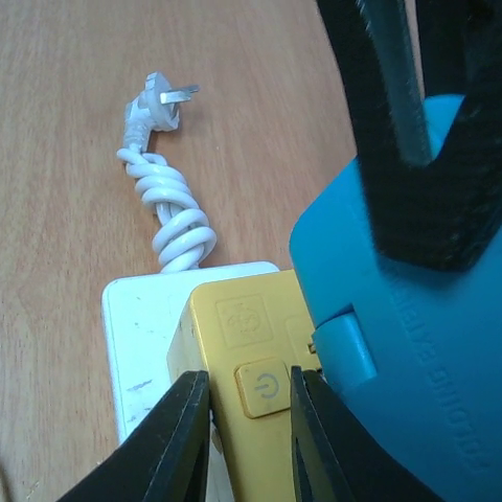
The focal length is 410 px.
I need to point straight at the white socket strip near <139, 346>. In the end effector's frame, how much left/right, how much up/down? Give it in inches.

left 1.6; down 1.2

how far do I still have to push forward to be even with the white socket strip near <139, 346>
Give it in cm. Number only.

5.2

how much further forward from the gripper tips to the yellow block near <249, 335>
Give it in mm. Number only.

12

